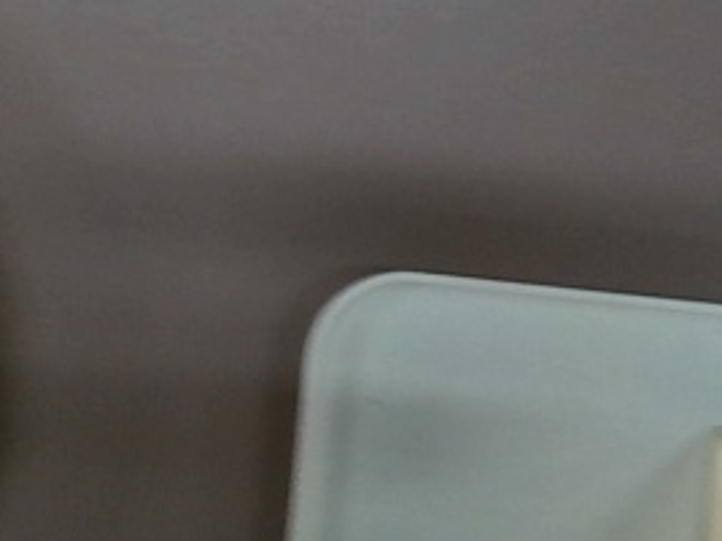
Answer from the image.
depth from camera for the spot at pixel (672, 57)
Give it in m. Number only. 0.355
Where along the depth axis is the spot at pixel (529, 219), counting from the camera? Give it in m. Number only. 0.368
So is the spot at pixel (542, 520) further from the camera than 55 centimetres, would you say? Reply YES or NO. NO
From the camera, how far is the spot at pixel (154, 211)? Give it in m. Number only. 0.369
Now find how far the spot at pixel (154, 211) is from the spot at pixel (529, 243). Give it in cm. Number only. 13.2
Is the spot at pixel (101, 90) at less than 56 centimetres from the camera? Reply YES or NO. YES
